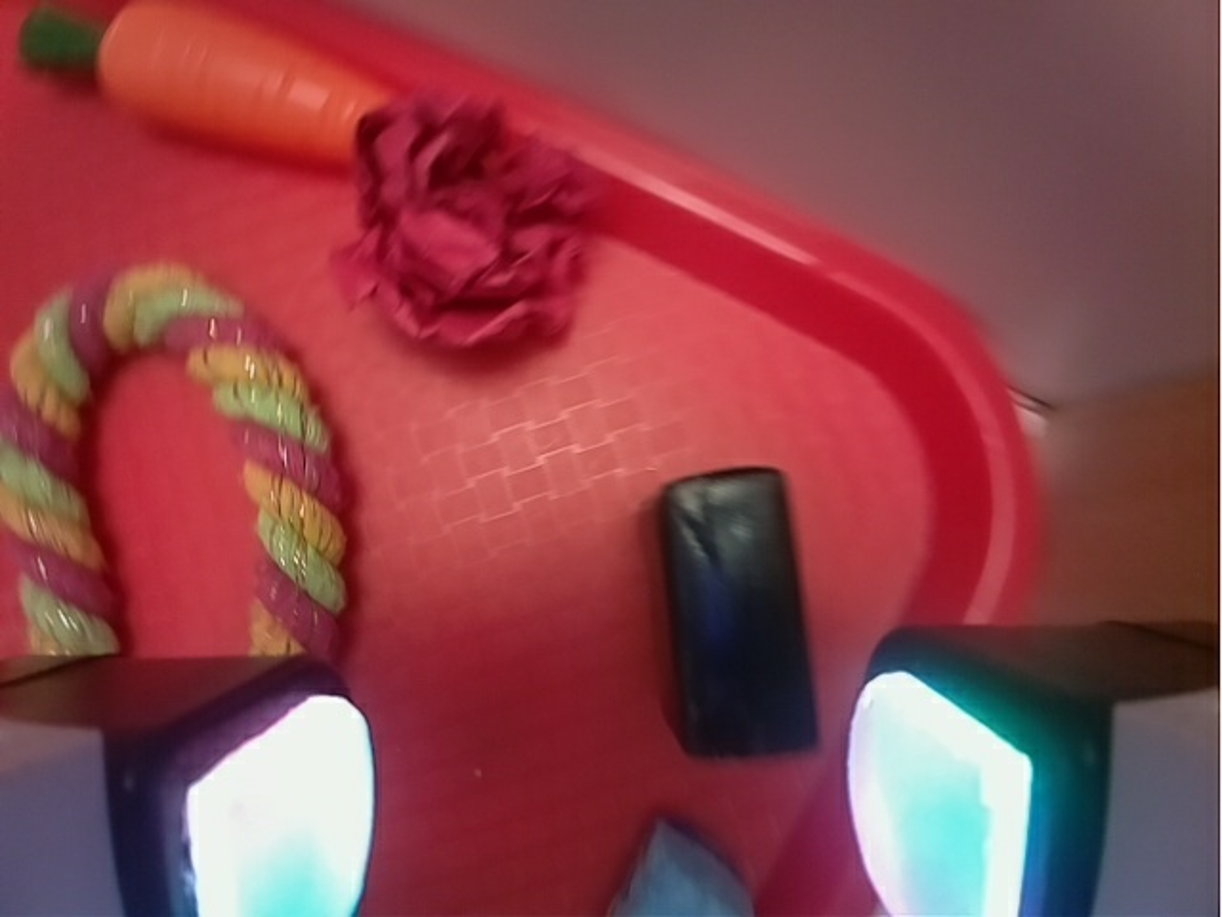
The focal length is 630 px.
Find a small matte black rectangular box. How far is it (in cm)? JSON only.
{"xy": [728, 535], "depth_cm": 10.2}
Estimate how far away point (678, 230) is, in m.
0.141
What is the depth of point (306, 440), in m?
0.129
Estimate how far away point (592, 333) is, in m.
0.149
